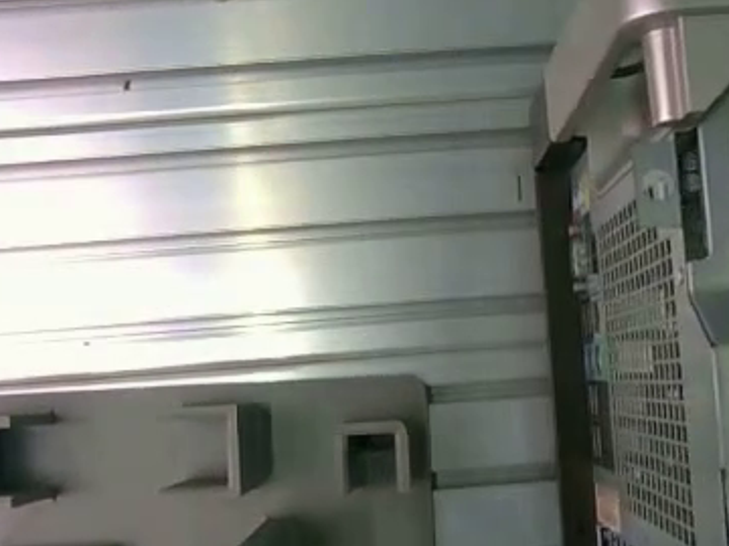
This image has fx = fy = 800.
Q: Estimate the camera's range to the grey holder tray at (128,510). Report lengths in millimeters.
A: That's 363 mm.
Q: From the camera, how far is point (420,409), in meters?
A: 0.364 m from the camera.
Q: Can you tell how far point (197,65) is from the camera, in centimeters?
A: I'd estimate 39.6 cm.
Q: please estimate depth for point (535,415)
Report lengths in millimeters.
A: Roughly 364 mm.
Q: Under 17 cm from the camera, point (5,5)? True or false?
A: false
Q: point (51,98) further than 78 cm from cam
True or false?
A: false
